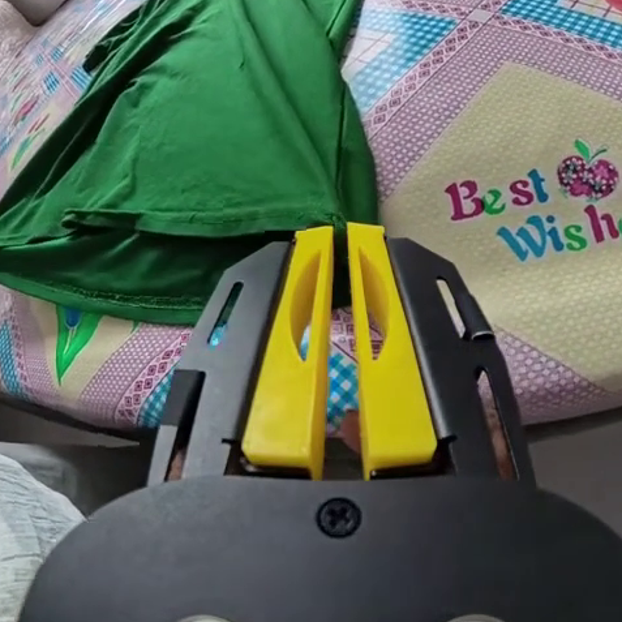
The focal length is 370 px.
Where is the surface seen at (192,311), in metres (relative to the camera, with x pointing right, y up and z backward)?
(-0.090, -0.002, -0.273)

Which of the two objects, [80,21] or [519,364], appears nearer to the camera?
[519,364]

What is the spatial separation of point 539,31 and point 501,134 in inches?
4.63

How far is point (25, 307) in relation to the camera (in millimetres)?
388

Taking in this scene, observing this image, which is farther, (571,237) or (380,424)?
(571,237)

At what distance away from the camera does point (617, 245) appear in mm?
164

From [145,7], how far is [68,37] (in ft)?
1.981

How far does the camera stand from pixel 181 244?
27.9 cm

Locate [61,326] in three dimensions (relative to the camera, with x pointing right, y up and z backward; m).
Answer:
(-0.265, -0.027, -0.350)

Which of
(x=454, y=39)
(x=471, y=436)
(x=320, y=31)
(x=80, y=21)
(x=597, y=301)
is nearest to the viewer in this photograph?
(x=471, y=436)

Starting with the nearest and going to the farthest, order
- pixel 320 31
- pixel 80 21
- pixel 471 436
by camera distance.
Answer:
pixel 471 436 → pixel 320 31 → pixel 80 21

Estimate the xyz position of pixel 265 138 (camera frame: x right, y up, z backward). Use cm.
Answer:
(-3.9, 13.4, -26.8)

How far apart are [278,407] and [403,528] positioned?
3.3 cm

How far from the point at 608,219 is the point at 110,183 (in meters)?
0.436

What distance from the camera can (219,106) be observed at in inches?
11.96

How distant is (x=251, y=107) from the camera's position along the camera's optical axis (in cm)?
28.5

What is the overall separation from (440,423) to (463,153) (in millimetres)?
199

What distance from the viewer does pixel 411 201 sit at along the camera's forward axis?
0.218 metres

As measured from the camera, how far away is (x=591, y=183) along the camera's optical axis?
172mm

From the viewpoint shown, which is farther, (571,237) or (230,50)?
(230,50)

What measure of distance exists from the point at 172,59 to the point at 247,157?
0.823 feet

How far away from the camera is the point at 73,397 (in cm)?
30.7

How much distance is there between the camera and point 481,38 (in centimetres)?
21.7
